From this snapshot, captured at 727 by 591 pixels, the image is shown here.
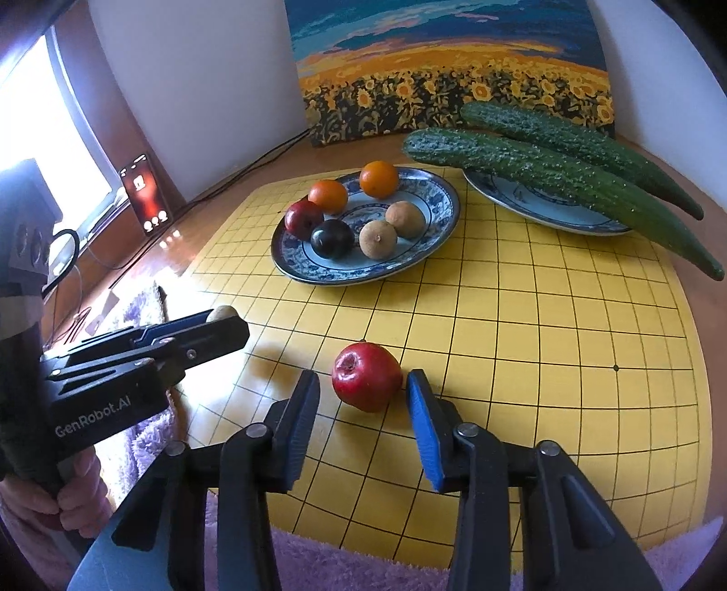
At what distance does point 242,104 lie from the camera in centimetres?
39.2

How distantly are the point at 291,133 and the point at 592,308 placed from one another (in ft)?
1.800

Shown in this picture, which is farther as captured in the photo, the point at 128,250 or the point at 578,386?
the point at 128,250

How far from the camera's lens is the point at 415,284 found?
0.169m

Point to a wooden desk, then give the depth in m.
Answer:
(219, 200), 0.401 m

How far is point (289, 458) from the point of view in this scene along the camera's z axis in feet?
0.237

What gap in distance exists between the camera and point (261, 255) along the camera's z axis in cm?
23.7

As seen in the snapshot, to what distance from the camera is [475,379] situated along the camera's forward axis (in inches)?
4.85

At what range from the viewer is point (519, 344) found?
12.7 centimetres

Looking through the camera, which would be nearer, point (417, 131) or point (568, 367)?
point (568, 367)

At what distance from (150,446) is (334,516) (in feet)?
0.418

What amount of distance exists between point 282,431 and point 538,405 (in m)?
0.110

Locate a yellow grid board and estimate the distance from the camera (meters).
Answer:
(544, 328), 0.127 meters

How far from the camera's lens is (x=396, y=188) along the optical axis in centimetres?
22.2

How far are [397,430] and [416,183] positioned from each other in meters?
0.198

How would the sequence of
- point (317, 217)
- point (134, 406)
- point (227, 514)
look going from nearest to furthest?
point (227, 514) < point (134, 406) < point (317, 217)

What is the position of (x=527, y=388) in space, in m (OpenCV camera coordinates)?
(0.077, 0.039, 0.112)

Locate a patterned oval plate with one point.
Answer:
(436, 227)

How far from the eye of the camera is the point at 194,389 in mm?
163

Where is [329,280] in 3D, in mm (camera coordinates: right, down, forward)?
(-22, -16, 173)

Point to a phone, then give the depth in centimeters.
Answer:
(145,195), 38.4 centimeters
